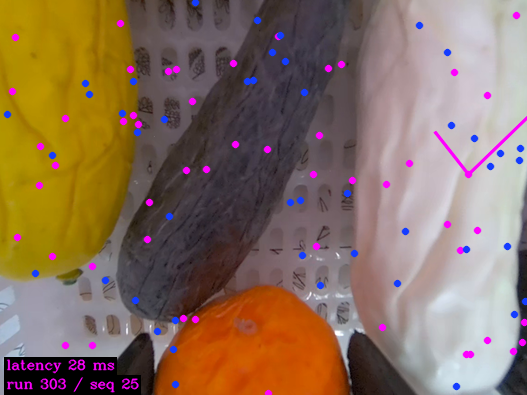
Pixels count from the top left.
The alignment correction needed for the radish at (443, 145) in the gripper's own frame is 4.9 cm to the right and 5.8 cm up.
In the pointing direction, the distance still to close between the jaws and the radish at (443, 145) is 1.1 cm.
